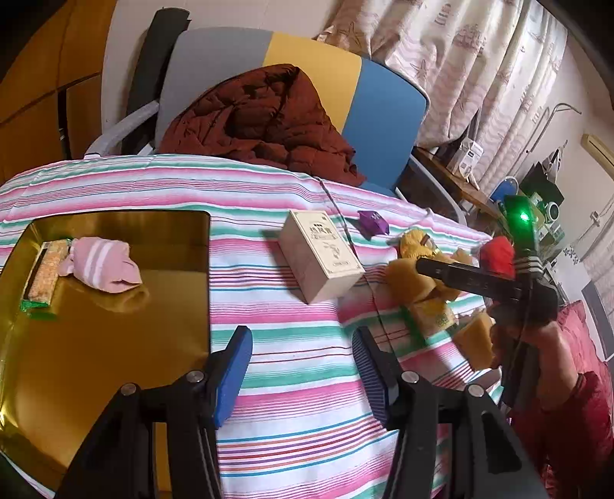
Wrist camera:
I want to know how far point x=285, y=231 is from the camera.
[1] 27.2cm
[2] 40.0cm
1
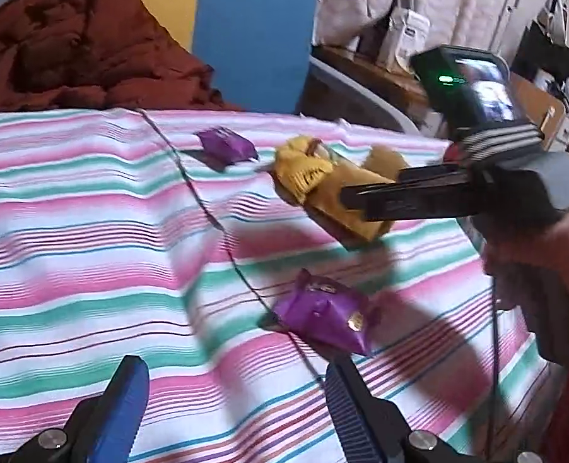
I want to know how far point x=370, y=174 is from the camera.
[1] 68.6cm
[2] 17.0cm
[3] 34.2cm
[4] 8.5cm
3
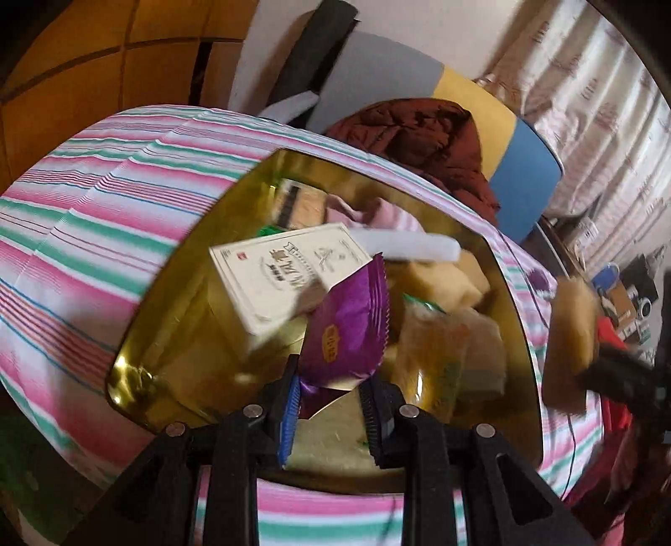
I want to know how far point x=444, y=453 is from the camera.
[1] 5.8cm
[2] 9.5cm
1
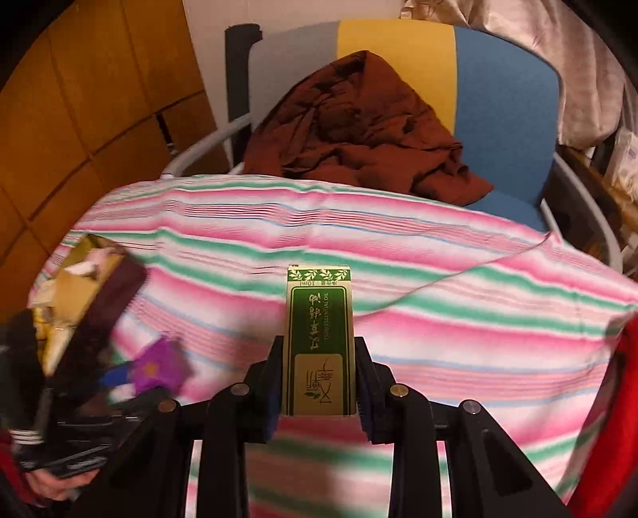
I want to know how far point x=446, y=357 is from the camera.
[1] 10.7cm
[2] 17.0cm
2
